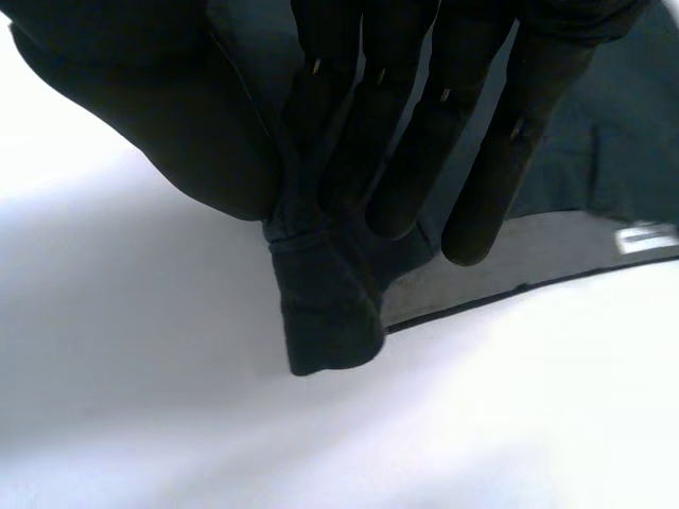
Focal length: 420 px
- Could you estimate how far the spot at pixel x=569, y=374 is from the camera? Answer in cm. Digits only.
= 23.8
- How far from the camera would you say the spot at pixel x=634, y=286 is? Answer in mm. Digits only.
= 278
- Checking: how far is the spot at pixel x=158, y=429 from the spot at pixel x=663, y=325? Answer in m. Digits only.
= 0.324
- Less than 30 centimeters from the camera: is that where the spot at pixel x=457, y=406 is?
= Yes
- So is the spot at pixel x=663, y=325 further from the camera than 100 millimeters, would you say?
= Yes
